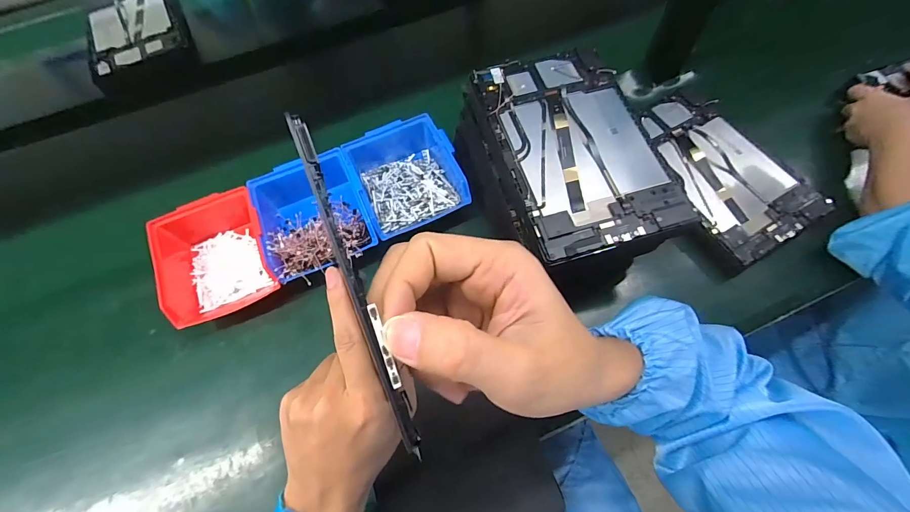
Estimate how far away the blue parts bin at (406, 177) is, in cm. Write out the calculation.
Opposite edges: (389, 124), (428, 223)
Physical span ~ 13.9 cm
Apparent span = sqrt((428 - 389)**2 + (223 - 124)**2) = 106 px
Focal length ~ 380 px
Distance = focal length * physical span / apparent span = 380 * 13.9 / 106 = 49.8 cm
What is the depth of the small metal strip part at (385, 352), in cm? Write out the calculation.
Opposite edges: (370, 303), (399, 389)
Physical span ~ 3.6 cm
Apparent span = sqrt((399 - 370)**2 + (389 - 303)**2) = 91 px
Distance = focal length * physical span / apparent span = 380 * 3.6 / 91 = 15.0 cm
